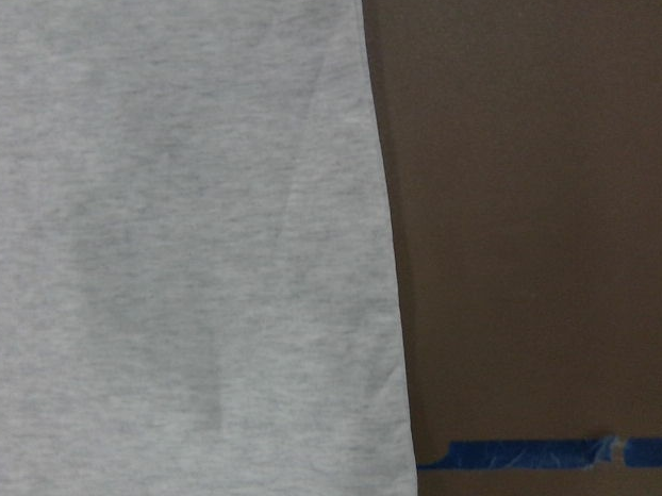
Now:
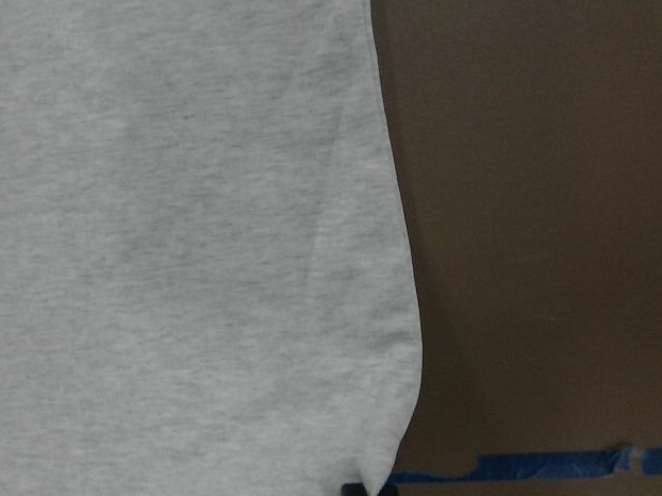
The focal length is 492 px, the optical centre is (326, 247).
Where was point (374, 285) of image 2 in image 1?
[349, 247]
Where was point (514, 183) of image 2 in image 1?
[502, 144]
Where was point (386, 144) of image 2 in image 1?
[369, 97]
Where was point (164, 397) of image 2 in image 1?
[115, 363]
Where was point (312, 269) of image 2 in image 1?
[283, 228]
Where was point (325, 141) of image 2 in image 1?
[303, 92]
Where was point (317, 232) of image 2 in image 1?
[291, 189]
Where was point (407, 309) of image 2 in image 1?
[385, 274]
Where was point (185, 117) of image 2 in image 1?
[155, 62]
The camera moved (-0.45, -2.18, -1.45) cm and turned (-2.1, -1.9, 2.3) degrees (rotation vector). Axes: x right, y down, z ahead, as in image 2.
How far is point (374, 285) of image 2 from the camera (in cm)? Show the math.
Match in image 1: (349, 247)
Lens distortion: small
Without the rotation = (349, 247) rotated by (2.1, 1.9, -2.3) degrees = (365, 228)
Shift in y = 228 - 285 = -57 px
Pixels from centre = 228 - 247 = -19 px
Depth = (focal length · move down - pixels from centre · move ahead) / shift = (492 · (-2.18) - (-19) · (-1.45)) / (-57) = (-1072.56 - 27.55) / (-57) = -1100.11 / (-57) = 19.3 cm
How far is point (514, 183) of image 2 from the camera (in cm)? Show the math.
Match in image 1: (502, 144)
Lens distortion: small
Without the rotation = (502, 144) rotated by (2.1, 1.9, -2.3) degrees = (518, 116)
Shift in y = 116 - 183 = -67 px
Pixels from centre = 116 - 247 = -131 px
Depth = (focal length · move down - pixels from centre · move ahead) / shift = (492 · (-2.18) - (-131) · (-1.45)) / (-67) = (-1072.56 - 189.95) / (-67) = -1262.51 / (-67) = 18.8 cm
